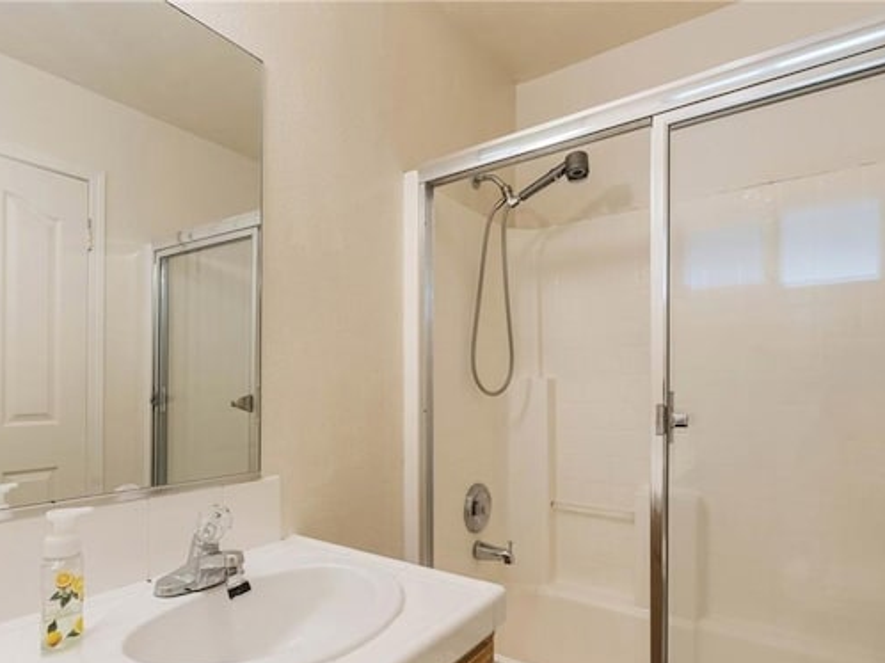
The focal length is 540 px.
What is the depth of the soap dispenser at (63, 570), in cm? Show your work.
Edge pixels: (68, 508), (59, 649)
Actual span ≈ 17.4 cm
Span in pixels = √((68 - 59)² + (649 - 508)²) = 141 px
Depth = focal length · actual span / span in pixels = 540 · 17.4 / 141 = 66.6 cm
